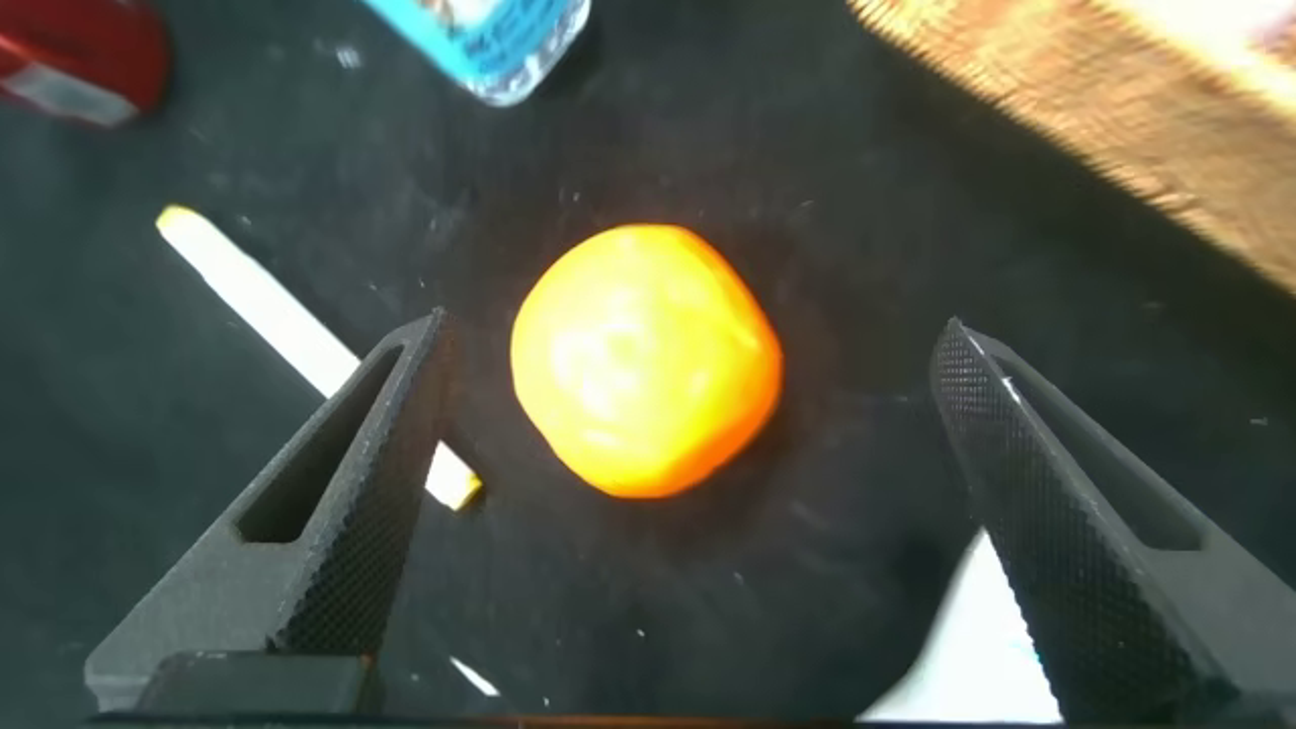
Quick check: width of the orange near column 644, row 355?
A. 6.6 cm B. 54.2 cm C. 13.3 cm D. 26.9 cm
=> A
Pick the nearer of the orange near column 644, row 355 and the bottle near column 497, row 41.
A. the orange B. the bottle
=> A
